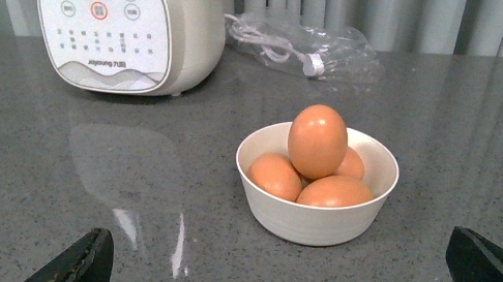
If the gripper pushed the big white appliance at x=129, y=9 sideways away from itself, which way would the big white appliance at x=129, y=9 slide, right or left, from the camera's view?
left

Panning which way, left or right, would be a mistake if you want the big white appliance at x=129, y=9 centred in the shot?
right

